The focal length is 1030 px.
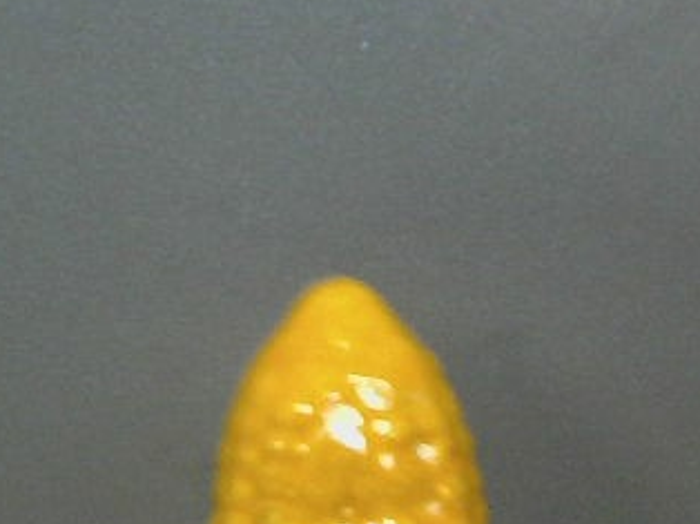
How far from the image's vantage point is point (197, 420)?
166 millimetres

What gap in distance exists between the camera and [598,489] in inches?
6.77

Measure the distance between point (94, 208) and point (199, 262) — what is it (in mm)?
19

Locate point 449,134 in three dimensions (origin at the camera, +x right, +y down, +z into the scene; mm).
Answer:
(16, -21, 170)

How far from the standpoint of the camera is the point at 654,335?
0.173 metres

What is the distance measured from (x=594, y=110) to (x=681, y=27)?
19 mm

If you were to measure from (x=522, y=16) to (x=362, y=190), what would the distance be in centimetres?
3.8

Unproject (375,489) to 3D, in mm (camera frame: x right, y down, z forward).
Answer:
(3, 28, 127)

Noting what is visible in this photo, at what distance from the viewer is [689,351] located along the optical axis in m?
0.173

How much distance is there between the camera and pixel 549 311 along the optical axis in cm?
17.1

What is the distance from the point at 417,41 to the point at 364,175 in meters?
0.023

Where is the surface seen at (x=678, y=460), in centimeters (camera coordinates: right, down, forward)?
(5.4, 3.3, 17.3)

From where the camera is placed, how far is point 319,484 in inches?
5.00

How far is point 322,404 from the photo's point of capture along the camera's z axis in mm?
131

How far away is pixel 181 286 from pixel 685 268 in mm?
82

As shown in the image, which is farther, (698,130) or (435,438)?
(698,130)

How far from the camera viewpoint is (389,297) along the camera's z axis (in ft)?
0.554

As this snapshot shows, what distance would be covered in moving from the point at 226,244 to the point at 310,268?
0.56 inches

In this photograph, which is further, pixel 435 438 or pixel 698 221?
pixel 698 221

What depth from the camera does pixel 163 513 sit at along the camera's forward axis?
0.166 meters

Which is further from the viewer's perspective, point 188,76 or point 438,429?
point 188,76
